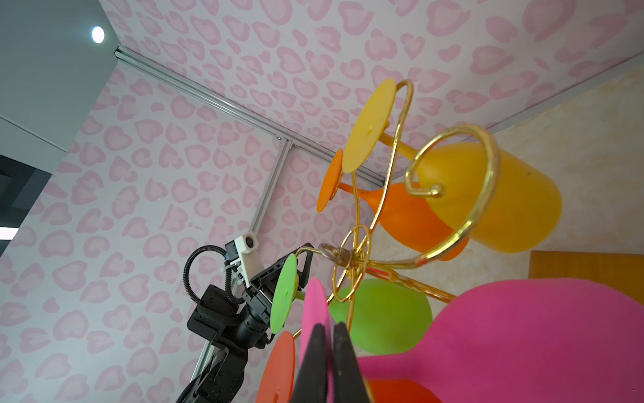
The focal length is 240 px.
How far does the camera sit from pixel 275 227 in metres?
0.83

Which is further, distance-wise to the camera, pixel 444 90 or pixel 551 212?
pixel 444 90

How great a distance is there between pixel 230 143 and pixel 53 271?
55.5cm

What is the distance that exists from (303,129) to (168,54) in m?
0.44

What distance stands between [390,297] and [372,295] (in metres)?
0.02

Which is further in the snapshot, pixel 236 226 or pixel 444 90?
pixel 236 226

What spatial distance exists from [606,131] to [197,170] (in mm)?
916

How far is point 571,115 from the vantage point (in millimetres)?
375

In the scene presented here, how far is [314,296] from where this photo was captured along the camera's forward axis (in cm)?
11.0

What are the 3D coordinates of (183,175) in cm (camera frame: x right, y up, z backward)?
(-43.5, 7.7, -77.1)

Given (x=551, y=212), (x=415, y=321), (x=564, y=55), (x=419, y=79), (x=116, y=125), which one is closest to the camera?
(x=551, y=212)

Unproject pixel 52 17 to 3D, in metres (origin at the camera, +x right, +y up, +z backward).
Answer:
(-1.715, 1.101, -1.576)

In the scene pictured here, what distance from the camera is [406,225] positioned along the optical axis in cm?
27.4

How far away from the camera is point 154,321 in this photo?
69.3cm

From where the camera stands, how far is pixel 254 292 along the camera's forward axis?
0.39m

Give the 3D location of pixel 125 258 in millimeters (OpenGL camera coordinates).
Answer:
(-555, -151, -695)

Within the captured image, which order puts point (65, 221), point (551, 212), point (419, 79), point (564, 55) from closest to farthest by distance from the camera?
1. point (551, 212)
2. point (564, 55)
3. point (419, 79)
4. point (65, 221)

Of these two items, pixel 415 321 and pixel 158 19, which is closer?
pixel 415 321

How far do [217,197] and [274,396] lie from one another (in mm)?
710

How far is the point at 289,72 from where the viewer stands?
620 millimetres

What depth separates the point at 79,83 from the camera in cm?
192.0

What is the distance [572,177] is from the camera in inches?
13.60

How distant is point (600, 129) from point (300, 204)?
0.72 meters
